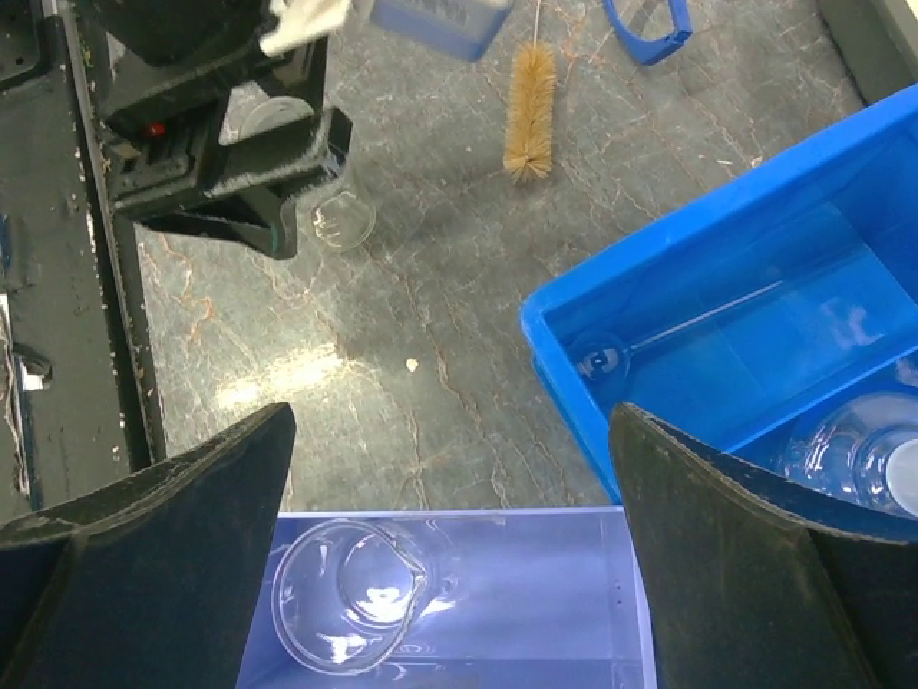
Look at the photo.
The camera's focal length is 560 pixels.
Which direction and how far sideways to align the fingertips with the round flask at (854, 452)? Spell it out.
right sixteen centimetres
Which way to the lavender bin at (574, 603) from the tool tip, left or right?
right
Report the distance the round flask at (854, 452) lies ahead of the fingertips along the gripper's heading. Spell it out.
three centimetres
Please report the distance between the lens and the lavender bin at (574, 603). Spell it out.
twenty-seven centimetres
